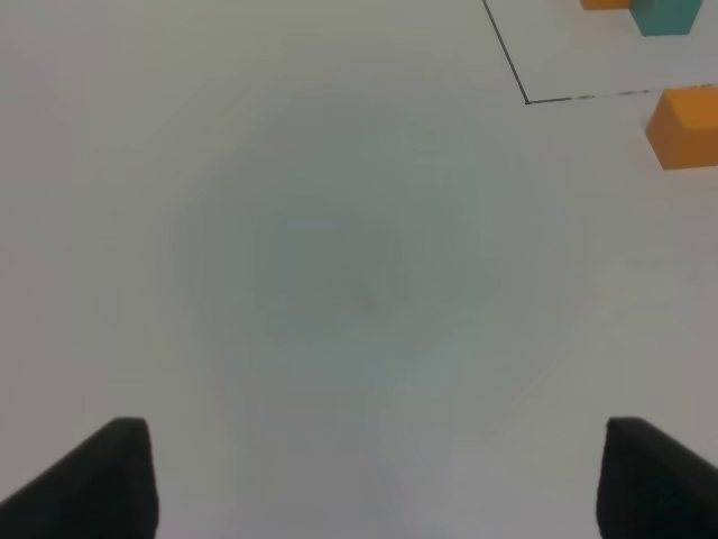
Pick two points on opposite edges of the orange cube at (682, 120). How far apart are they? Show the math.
True size ≈ 5.6 cm
Edge pixels: (682, 88), (682, 168)
Size in the image = 168 − 88 = 80 px
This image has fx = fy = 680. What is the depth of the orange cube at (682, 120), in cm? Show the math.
Distance from the camera = focal length × true size / size in the image = 680 × 5.6 / 80 = 47.6 cm
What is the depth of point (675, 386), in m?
0.386
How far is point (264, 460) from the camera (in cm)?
35.9
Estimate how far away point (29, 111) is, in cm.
51.6
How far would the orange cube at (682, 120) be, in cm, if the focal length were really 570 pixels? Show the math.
Distance from the camera = focal length × true size / size in the image = 570 × 5.6 / 80 = 39.9 cm
